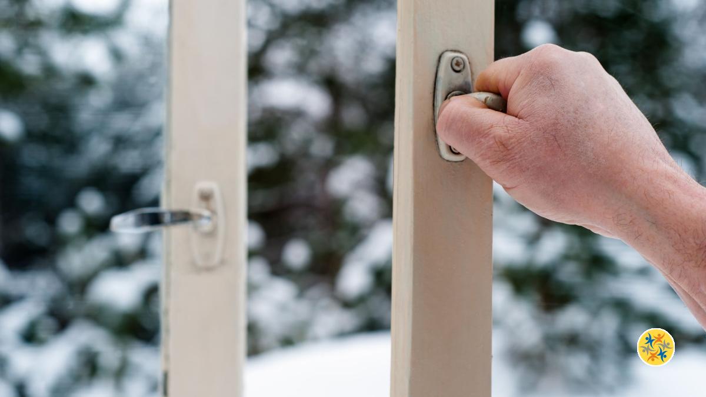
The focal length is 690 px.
Prompt: the depth at the metal window handle at (195, 216)? Roughly is fine.
Response: The camera is 20 in from the metal window handle at (195, 216).

